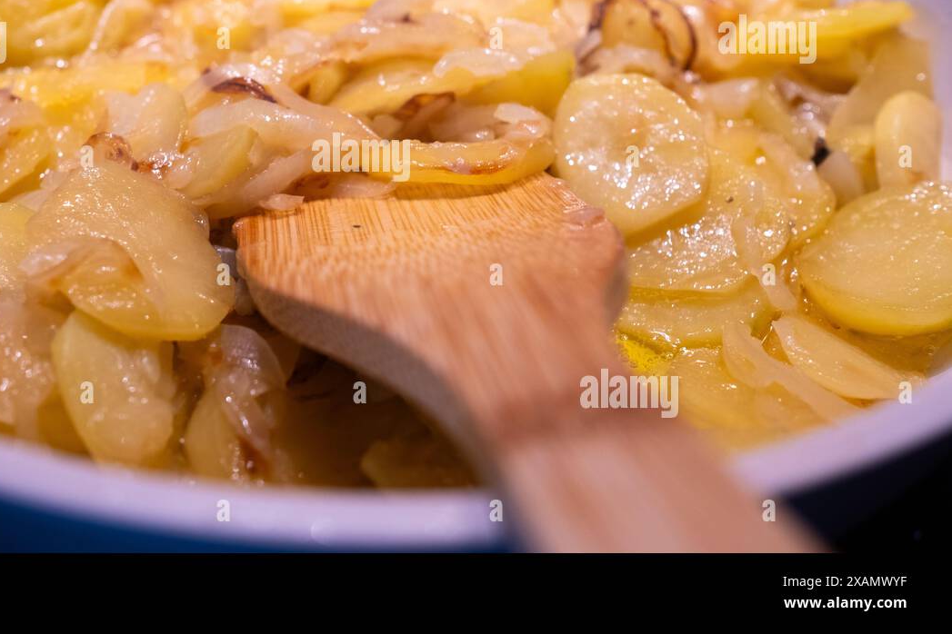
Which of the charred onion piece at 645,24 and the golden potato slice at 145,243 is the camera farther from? Of the charred onion piece at 645,24 and the golden potato slice at 145,243, the one farther from the camera is the charred onion piece.
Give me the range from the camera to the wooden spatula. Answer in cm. The wooden spatula sits 19.3 cm from the camera.
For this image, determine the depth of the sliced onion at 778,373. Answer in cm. The depth of the sliced onion at 778,373 is 24.4 cm.
